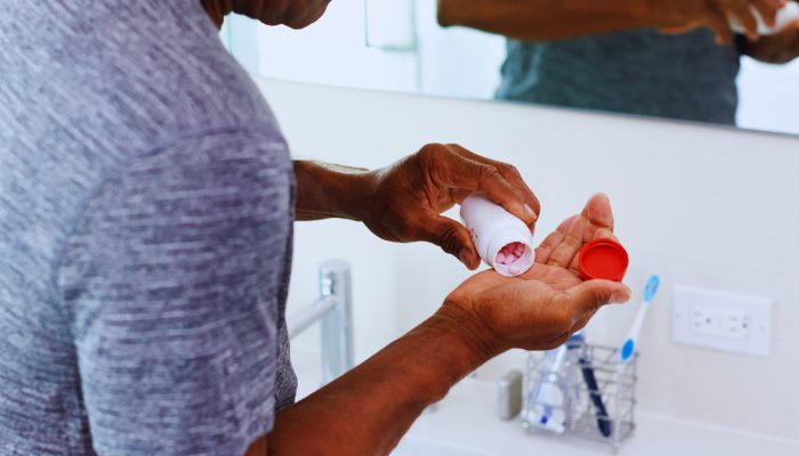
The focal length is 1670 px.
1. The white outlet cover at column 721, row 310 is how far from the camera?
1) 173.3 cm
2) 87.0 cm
1)
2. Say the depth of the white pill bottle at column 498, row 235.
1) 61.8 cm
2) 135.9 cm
2)
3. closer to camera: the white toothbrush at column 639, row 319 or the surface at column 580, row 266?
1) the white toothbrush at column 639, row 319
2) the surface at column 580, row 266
2)
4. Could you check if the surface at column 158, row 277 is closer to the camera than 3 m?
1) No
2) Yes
2)
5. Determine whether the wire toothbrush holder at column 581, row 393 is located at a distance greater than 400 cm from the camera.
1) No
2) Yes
1)
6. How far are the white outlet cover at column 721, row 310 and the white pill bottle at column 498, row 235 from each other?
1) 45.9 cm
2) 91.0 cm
1)
